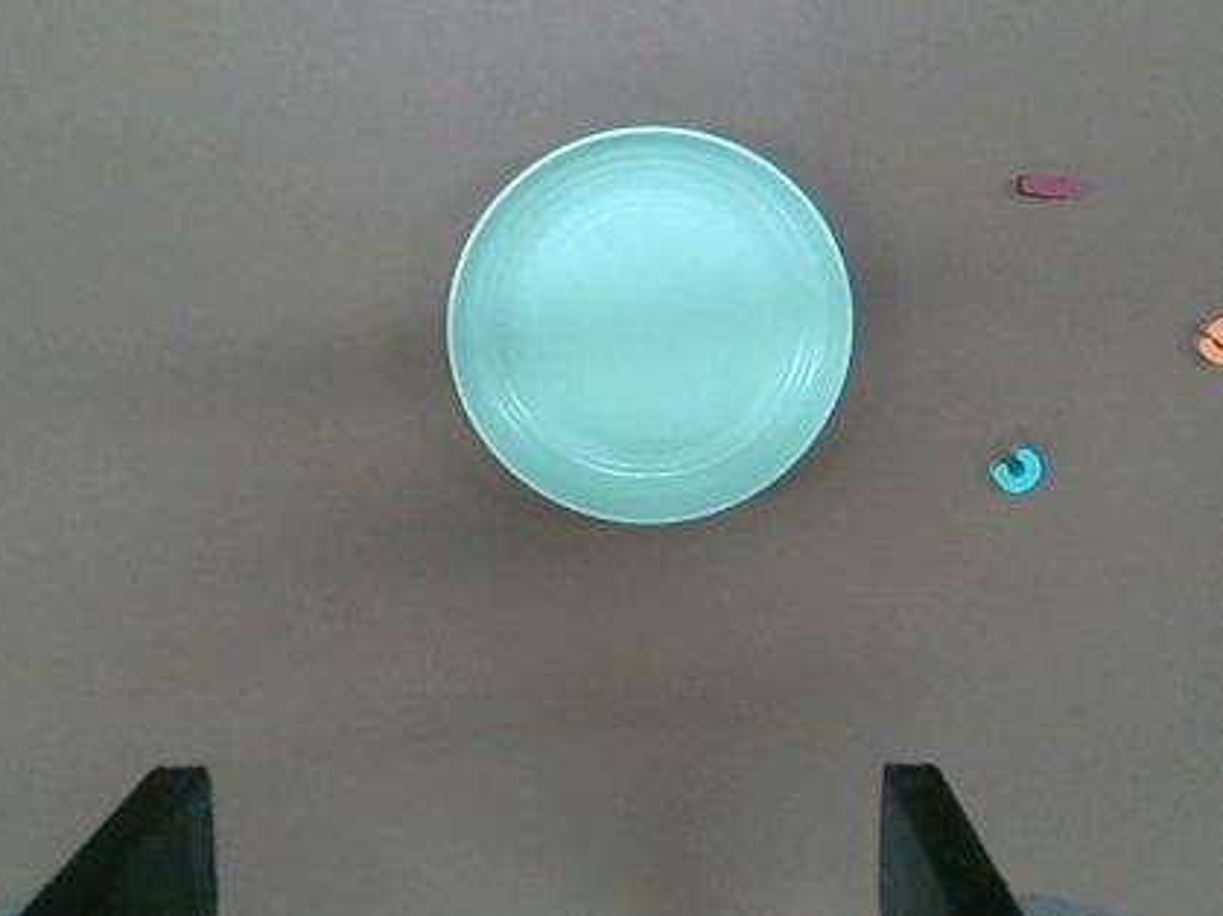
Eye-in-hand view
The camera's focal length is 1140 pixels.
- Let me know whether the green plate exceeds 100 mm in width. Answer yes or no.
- Yes.
